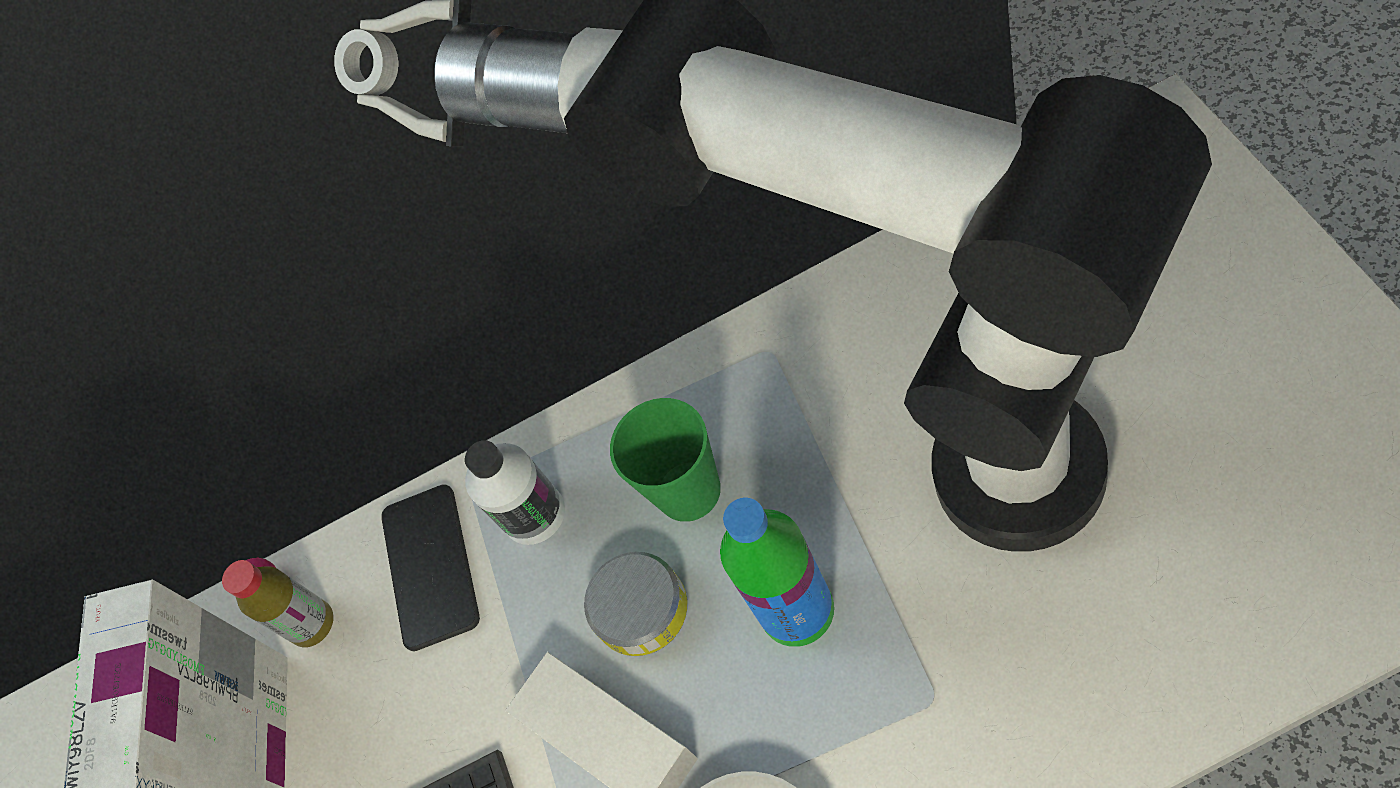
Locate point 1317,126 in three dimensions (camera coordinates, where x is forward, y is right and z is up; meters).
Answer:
(1.994, 0.934, 0.405)

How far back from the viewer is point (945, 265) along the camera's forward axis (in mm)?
1242

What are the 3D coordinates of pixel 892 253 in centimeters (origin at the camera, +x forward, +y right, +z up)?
(126.3, 18.4, 13.5)

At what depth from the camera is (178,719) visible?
3.385ft

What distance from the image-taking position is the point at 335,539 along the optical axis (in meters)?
1.269

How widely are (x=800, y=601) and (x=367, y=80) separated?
0.540m

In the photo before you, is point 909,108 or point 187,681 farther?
point 187,681

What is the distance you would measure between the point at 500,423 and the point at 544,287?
27.3cm

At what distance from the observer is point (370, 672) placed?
3.911 feet

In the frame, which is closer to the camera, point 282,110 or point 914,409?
point 914,409

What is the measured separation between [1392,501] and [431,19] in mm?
846

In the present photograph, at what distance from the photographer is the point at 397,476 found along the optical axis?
1878 millimetres

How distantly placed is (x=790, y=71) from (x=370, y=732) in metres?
0.689

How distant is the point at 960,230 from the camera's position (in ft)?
2.529

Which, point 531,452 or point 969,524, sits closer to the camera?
point 969,524

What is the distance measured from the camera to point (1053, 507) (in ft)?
3.500

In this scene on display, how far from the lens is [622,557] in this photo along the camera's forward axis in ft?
3.742
